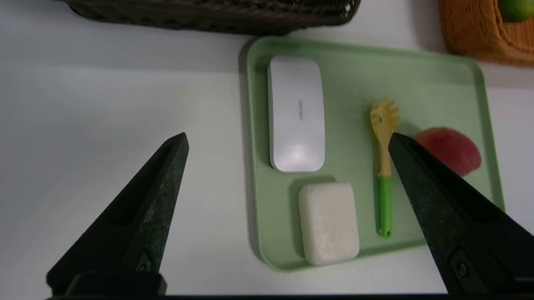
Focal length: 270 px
If the soap block at (327, 206) and the green fruit at (512, 13) exchange spots in this image, where does the soap block at (327, 206) sit relative to the green fruit at (512, 13), right or left? Answer: right
If the two objects switched spots, which would shift left in the camera's view, the soap block at (327, 206) or the green fruit at (512, 13)? Answer: the green fruit
